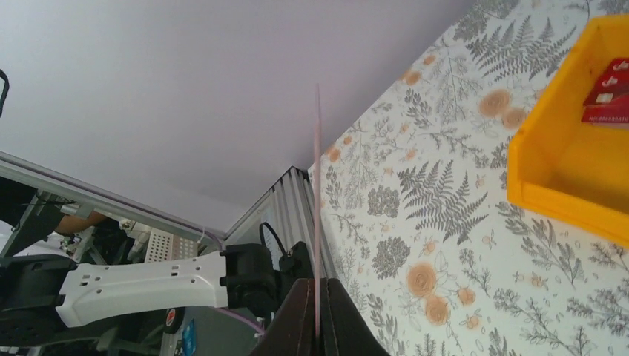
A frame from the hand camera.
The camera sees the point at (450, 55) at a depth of 0.519 meters.
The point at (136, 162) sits 0.652 meters from the camera.
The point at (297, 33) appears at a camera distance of 0.549 meters.
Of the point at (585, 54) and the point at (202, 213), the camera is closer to the point at (585, 54).
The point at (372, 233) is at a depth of 0.483 meters.
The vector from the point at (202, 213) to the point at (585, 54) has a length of 0.747 meters.
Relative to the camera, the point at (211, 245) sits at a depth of 0.832 meters.
